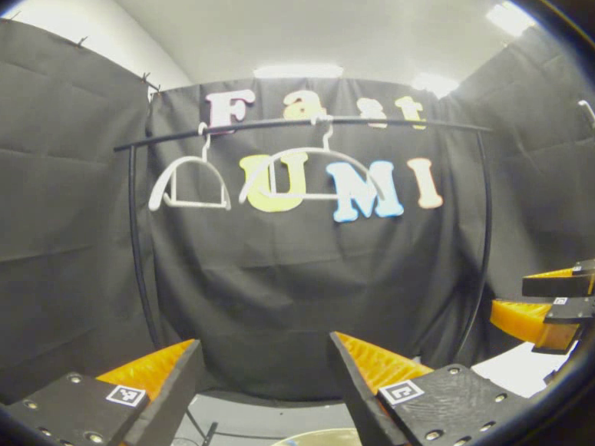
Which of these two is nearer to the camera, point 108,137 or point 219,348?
point 108,137

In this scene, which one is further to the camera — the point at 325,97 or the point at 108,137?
the point at 325,97

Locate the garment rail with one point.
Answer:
[305,123]

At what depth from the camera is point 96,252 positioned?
755 mm

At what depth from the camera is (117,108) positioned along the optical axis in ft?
2.940

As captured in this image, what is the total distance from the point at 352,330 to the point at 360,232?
0.538 metres

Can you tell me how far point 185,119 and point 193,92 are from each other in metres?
0.238

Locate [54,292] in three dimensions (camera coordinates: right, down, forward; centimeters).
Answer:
(-84.0, 30.2, 50.6)

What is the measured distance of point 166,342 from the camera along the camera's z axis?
1.032 m

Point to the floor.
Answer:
(256, 420)

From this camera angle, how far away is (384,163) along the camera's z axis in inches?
45.02

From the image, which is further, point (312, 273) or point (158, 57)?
point (158, 57)

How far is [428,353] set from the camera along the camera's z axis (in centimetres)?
110.9

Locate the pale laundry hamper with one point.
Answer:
[314,444]

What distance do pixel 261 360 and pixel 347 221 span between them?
2.908 feet

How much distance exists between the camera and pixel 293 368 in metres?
1.048

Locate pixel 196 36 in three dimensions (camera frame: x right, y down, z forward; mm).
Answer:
(-949, -2279, 1714)

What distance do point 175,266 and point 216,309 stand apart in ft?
1.036

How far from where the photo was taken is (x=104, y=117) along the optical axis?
0.808m

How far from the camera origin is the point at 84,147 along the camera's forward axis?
0.700 meters
